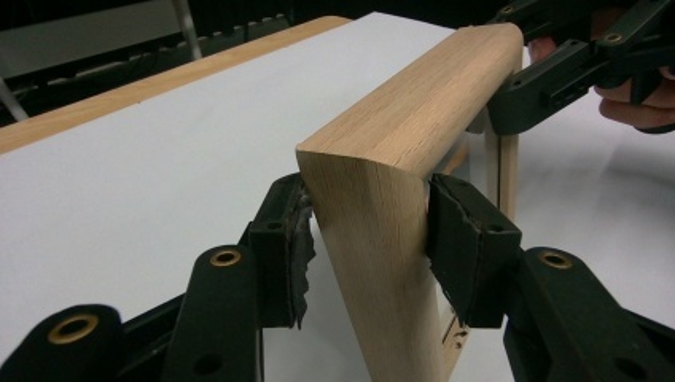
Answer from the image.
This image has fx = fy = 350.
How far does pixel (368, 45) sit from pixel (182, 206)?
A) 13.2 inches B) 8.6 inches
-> A) 13.2 inches
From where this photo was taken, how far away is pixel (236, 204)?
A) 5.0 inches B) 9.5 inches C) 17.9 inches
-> B) 9.5 inches
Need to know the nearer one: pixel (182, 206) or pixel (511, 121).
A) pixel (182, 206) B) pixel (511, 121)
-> B) pixel (511, 121)
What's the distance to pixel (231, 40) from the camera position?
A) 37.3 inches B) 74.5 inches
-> B) 74.5 inches
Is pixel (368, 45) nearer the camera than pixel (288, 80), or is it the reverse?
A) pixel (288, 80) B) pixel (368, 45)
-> A) pixel (288, 80)
